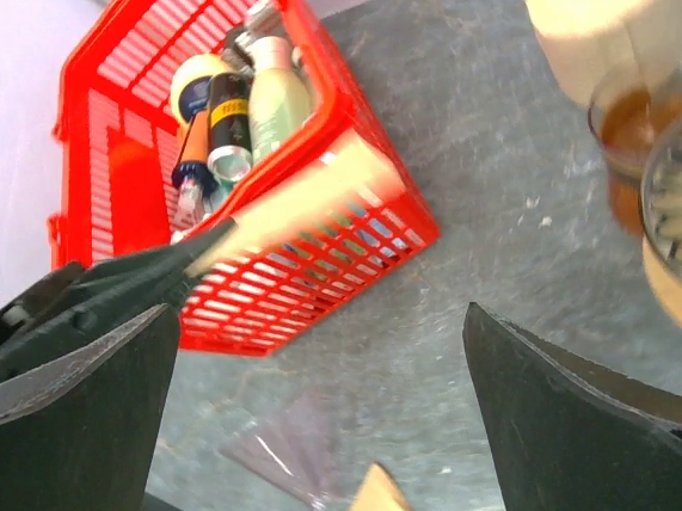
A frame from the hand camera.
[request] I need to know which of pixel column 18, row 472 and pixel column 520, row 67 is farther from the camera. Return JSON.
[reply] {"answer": "pixel column 520, row 67"}
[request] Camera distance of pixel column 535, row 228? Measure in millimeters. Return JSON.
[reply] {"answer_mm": 468}
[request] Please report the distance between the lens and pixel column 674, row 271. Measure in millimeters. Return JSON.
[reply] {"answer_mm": 214}
